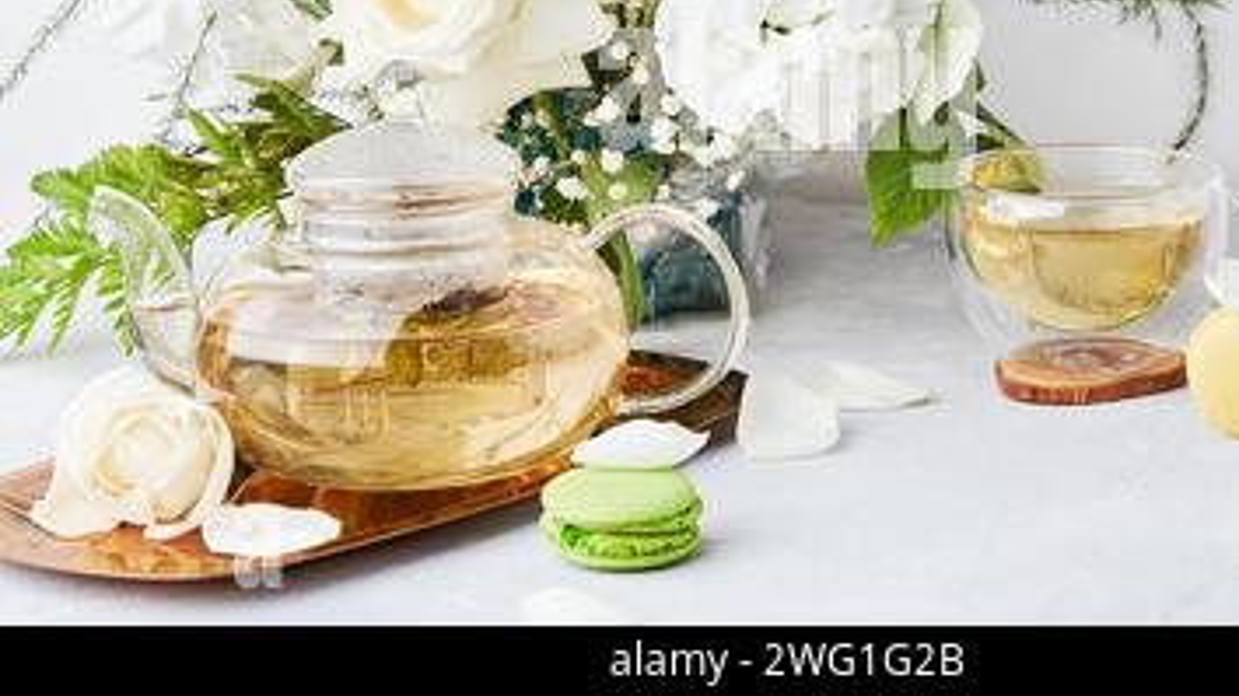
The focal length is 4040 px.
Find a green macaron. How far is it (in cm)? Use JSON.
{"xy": [621, 519], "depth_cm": 116.6}
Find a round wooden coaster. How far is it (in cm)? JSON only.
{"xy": [1086, 372], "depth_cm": 135.2}
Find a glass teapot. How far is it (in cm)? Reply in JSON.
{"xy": [404, 316], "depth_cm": 121.9}
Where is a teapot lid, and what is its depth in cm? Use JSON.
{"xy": [404, 166], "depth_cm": 123.7}
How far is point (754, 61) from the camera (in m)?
1.338
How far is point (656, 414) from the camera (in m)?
1.307
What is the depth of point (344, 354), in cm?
120.7
